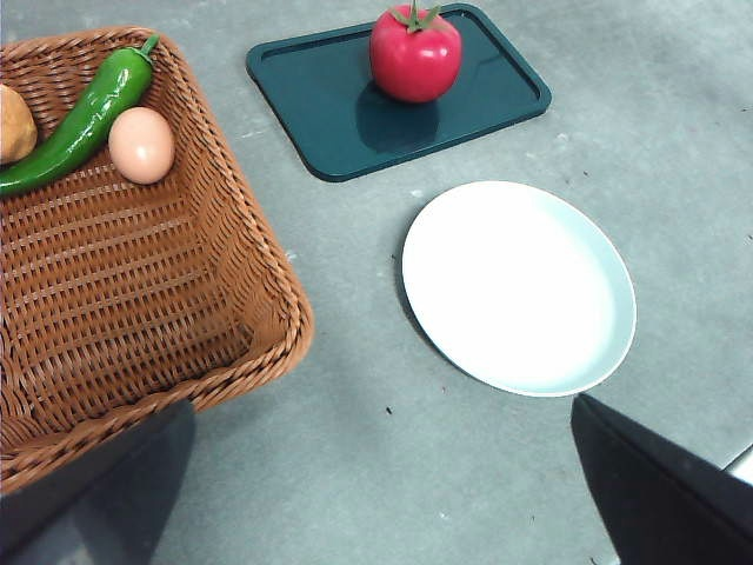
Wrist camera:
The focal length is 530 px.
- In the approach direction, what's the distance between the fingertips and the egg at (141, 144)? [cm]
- 28 cm
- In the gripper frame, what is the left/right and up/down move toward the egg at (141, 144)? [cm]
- Left: 17 cm, up: 3 cm
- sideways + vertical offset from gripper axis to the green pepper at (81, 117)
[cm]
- Left: 21 cm, up: 5 cm
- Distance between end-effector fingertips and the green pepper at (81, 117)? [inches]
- 14 in
